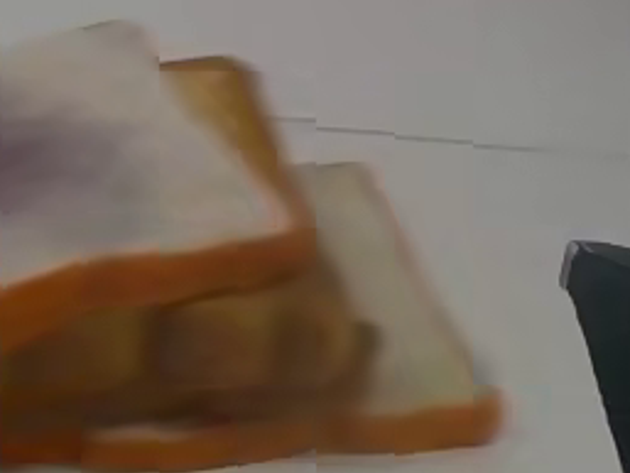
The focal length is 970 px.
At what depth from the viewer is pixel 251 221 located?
0.200m

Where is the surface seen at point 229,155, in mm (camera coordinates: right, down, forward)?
(-20, -18, 220)

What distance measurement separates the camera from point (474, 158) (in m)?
0.350

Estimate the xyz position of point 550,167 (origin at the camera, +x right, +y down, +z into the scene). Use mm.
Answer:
(80, -24, 352)

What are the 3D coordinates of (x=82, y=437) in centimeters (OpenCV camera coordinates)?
(-5.3, 4.6, 21.9)

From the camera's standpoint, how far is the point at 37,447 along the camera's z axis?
0.219 meters

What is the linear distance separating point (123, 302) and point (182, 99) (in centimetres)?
7.3

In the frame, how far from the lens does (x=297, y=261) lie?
202 millimetres

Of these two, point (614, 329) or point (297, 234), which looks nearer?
point (614, 329)

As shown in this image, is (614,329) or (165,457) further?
(165,457)

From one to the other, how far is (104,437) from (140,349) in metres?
0.030

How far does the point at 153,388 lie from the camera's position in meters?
0.213

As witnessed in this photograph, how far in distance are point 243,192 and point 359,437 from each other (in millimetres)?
68

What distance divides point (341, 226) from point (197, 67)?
0.207 feet

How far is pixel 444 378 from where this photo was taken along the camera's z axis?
0.806ft

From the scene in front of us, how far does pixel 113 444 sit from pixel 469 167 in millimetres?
174

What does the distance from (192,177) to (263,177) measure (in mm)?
17

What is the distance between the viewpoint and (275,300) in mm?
202

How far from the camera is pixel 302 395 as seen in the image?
0.751 ft

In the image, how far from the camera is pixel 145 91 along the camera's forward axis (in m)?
0.241
